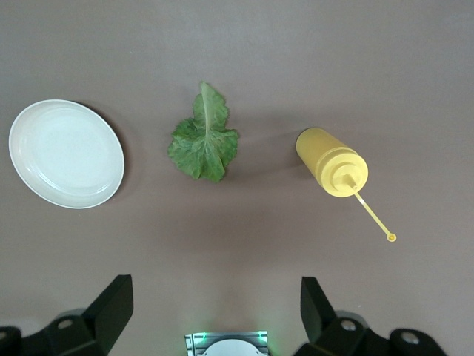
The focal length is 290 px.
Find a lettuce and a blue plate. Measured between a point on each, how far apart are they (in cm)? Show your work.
Lettuce: at (206, 143), depth ≈ 50.3 cm
Blue plate: at (65, 152), depth ≈ 51.9 cm
Gap in the image plane ≈ 26.0 cm
Depth gap = 51.9 − 50.3 = 1.6 cm
Distance = √(gap in the image plane² + depth gap²) = √(26.0² + 1.6²) = 26.0 cm
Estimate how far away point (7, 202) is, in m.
0.558
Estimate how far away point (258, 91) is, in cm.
49.0
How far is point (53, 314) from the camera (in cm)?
65.7
